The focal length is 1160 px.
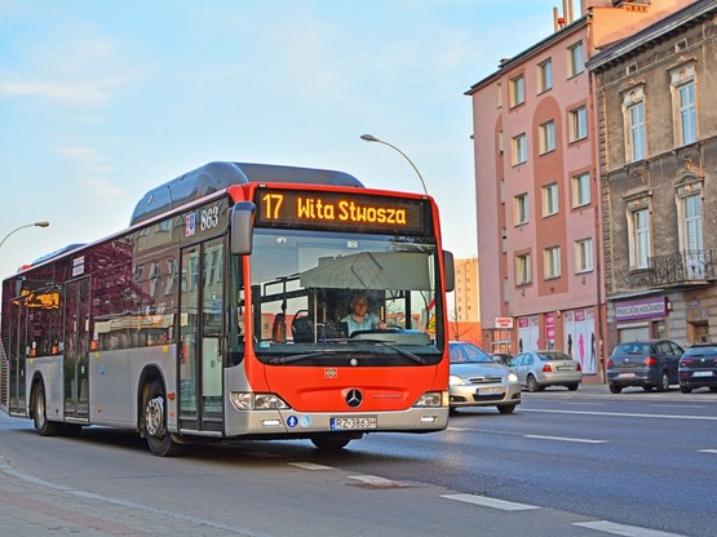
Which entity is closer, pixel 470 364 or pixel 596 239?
pixel 470 364

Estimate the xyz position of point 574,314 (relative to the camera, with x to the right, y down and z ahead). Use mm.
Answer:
(9653, 2052, 51927)

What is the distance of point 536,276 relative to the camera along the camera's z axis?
55159 millimetres

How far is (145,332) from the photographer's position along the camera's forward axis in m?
15.2

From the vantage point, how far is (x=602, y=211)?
49263 millimetres

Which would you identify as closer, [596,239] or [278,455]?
[278,455]

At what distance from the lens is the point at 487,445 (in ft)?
51.5

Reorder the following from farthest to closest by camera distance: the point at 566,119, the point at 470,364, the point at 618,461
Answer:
the point at 566,119 > the point at 470,364 > the point at 618,461

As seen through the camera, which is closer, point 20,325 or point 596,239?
point 20,325

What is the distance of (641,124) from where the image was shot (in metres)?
46.4

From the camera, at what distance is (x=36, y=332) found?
2083 cm

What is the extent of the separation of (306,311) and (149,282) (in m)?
3.23

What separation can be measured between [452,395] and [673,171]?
2362cm

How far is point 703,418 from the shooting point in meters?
19.3

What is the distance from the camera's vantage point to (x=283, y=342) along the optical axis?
500 inches

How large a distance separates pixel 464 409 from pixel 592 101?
26618 millimetres

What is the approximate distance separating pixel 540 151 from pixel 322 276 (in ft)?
142

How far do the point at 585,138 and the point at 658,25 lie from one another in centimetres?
778

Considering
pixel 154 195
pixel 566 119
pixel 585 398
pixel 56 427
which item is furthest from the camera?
pixel 566 119

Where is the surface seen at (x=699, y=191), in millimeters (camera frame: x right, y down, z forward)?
(12492, -2816, 42458)

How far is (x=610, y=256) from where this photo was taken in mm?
48573

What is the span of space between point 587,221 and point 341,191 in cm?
3851

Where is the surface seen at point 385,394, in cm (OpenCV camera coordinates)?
(31, 142, 1314)
